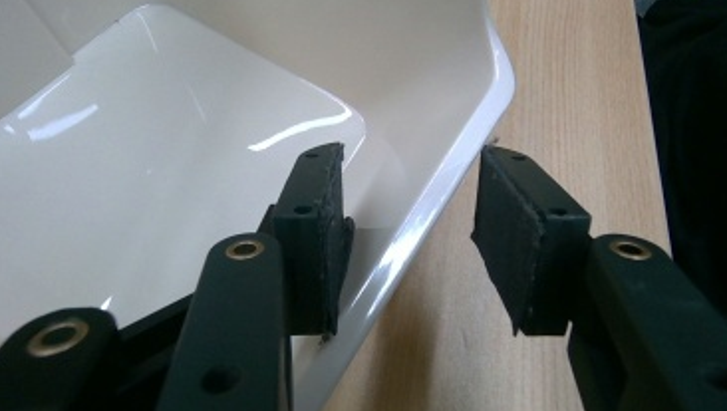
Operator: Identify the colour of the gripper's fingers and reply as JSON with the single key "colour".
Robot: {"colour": "black"}
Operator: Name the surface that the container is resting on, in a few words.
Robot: A light wooden tabletop
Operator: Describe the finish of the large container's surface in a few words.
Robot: Smooth and glossy, with bright reflections
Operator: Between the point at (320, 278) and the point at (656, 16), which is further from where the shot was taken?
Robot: The point at (656, 16).
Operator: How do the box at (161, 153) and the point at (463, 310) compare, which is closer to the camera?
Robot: The point at (463, 310).
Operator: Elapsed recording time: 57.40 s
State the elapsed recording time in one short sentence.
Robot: The elapsed recording time is 57.40 s.
